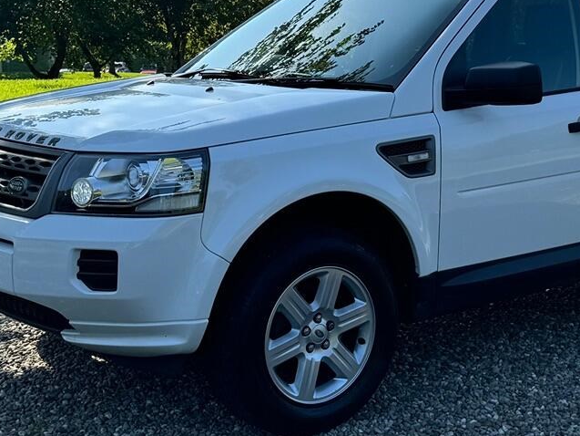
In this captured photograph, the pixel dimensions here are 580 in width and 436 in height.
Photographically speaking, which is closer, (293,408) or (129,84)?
(293,408)

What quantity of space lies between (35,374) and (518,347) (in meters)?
2.44

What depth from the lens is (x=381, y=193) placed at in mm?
4405

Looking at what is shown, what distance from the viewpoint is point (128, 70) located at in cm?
4992

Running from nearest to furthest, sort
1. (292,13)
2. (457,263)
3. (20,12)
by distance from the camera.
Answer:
(457,263)
(292,13)
(20,12)

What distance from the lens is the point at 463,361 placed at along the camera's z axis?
17.5 feet

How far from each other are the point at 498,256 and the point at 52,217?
2038 mm

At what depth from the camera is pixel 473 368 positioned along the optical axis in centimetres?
524

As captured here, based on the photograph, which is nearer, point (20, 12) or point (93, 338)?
point (93, 338)

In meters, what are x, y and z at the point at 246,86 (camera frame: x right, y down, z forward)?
(-0.21, -0.62, 4.92)

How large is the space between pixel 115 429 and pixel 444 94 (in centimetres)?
201

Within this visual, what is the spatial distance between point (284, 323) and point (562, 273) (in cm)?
155

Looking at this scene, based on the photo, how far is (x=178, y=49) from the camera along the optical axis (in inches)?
1929

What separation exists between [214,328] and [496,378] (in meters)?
1.58

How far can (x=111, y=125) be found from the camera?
4.27 meters

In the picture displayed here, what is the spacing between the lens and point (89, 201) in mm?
4087

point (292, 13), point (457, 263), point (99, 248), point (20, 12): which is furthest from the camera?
point (20, 12)

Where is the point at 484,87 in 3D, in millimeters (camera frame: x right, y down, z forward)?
(839, -561, 4419)

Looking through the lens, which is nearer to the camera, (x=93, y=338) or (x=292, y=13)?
(x=93, y=338)

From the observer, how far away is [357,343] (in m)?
4.56

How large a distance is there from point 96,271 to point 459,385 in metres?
1.89

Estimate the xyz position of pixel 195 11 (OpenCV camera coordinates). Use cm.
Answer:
(-425, -927, 4670)

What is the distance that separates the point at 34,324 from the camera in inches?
173
